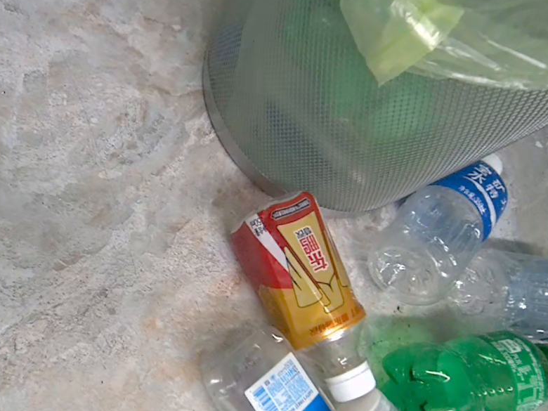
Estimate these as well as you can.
Pixel (485, 268) is how far from the camera? 0.432m
Pixel (96, 251) is how far from the camera? 0.314m
Pixel (47, 286) is how far from the camera? 0.289m
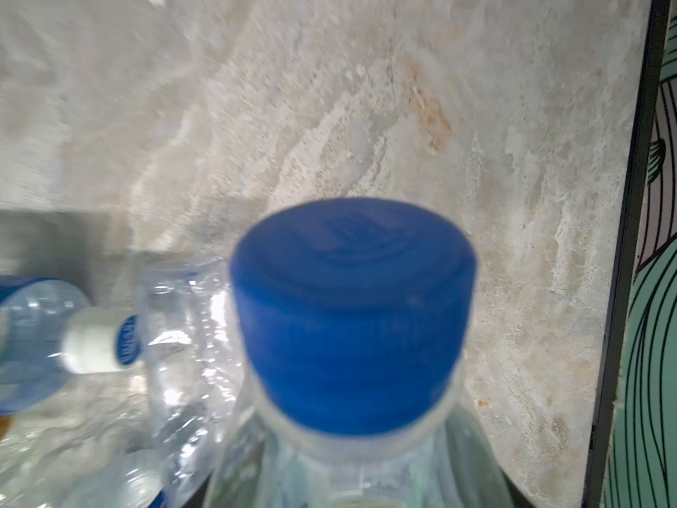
Pixel (671, 466) is how far from the camera? 0.231m
Pixel (496, 195) is how far from the camera? 0.191m
Pixel (548, 138) is how far from the camera? 0.187m
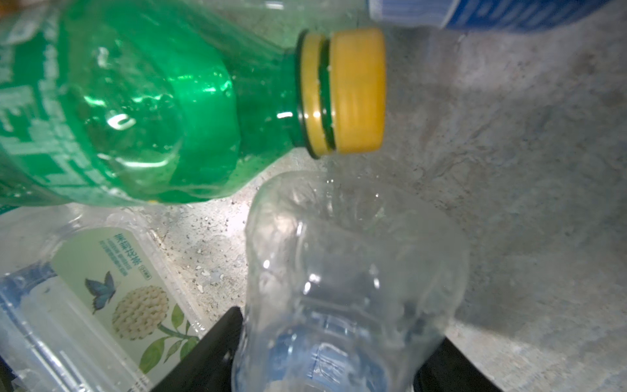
Pixel (235, 261) is how far from the camera? 0.127m
Pixel (494, 164) is how far from the camera? 0.083m
Pixel (124, 362) is how far from the camera? 0.099m
